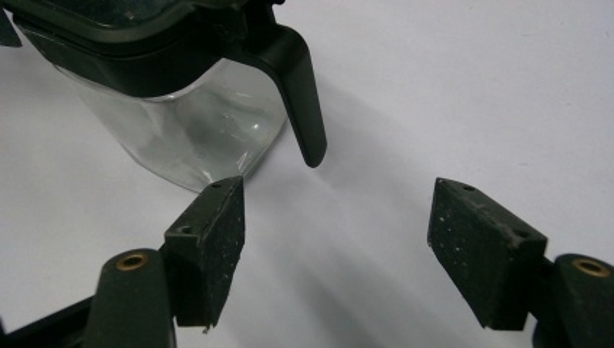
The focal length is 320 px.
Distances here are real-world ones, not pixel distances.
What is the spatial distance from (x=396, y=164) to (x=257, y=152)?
7.0cm

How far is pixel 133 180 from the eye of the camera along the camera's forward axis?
6.33 inches

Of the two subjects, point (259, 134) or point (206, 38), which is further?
point (259, 134)

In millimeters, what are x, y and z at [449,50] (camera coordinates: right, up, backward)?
(89, 77, -194)

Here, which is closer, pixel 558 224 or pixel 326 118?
pixel 558 224

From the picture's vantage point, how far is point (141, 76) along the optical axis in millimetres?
92

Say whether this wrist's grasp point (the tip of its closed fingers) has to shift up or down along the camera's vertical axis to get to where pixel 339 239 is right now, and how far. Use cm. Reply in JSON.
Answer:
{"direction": "down", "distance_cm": 2.0}

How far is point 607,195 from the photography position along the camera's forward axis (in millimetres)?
133

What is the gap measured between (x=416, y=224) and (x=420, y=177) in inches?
0.95

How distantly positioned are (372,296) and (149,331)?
9.1 cm

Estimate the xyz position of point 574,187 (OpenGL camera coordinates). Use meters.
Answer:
(0.117, -0.006, -0.136)

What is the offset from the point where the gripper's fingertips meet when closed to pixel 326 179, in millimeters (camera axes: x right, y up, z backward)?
(1, 6, -40)

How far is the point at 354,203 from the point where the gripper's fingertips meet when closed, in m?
0.034

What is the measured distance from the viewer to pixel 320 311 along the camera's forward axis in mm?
120

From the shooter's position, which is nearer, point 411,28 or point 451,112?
point 451,112

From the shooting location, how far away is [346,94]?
18.1 cm

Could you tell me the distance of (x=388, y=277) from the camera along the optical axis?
12.4 cm

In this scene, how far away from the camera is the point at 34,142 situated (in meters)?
0.183

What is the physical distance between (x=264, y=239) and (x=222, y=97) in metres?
0.095

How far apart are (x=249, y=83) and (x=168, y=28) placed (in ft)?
0.349

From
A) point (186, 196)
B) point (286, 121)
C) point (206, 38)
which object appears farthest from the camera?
point (286, 121)

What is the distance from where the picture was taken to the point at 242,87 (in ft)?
0.626

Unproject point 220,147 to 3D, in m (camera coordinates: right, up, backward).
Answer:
(-0.045, 0.015, -0.166)

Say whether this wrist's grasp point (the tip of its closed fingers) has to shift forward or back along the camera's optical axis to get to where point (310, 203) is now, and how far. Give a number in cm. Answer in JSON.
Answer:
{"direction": "forward", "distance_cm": 3.3}

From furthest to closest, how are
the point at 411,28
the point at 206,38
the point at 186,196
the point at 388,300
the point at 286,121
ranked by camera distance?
the point at 411,28 → the point at 286,121 → the point at 186,196 → the point at 388,300 → the point at 206,38

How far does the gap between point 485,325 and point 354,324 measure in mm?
55

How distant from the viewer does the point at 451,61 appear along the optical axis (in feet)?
0.616
